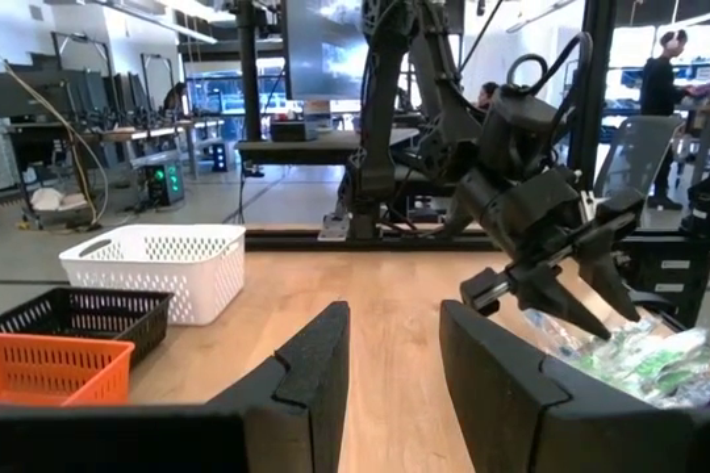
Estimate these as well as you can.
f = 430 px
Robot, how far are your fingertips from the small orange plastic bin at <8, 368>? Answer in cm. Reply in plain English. Straight-line range from the fingertips to the small orange plastic bin at <8, 368>: 44.0 cm.
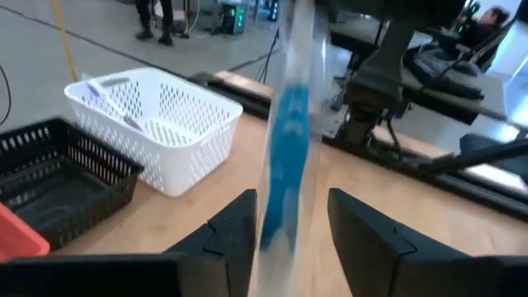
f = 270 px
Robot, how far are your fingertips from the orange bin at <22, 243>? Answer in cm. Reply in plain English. Straight-line range from the fingertips to the orange bin at <22, 243>: 23.1 cm.
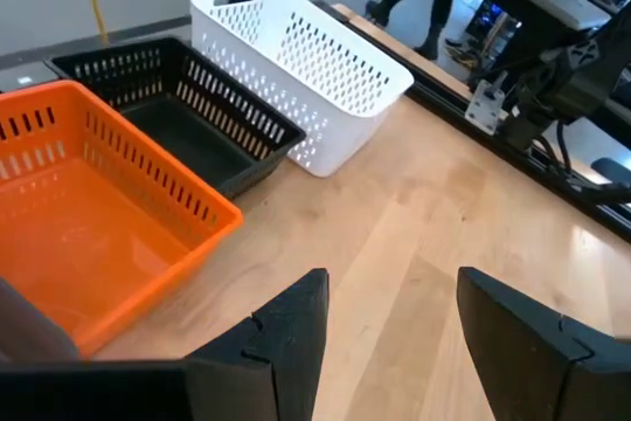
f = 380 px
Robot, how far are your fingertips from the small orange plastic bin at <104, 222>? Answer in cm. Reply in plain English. Straight-line range from the fingertips to the small orange plastic bin at <104, 222>: 23.0 cm.
